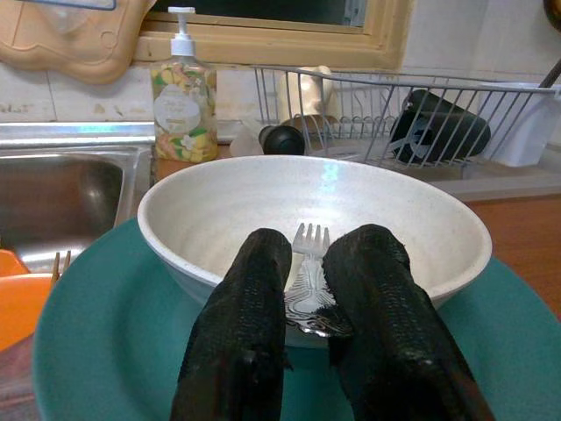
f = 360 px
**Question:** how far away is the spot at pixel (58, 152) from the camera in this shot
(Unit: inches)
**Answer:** The depth is 18.3 in.

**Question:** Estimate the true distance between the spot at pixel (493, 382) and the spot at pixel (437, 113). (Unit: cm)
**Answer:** roughly 33.6 cm

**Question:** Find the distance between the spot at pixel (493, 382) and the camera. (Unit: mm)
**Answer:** The depth is 139 mm.

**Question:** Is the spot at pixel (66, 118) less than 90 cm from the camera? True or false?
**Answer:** True.

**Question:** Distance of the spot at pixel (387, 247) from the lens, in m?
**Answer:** Estimated at 0.085 m.

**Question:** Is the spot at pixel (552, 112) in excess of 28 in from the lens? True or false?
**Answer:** False.

